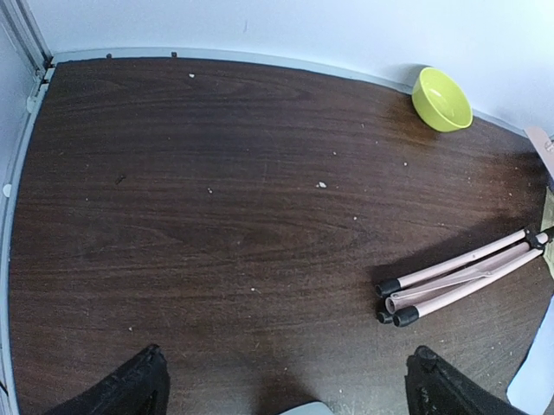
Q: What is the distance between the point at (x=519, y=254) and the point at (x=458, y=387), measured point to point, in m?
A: about 0.449 m
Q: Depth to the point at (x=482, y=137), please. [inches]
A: about 18.3 in
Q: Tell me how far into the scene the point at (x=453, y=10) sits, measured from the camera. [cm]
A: about 28.5 cm
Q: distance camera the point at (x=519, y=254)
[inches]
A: about 14.3 in
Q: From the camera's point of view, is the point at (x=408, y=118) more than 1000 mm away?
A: nope
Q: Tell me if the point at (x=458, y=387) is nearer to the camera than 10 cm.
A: yep
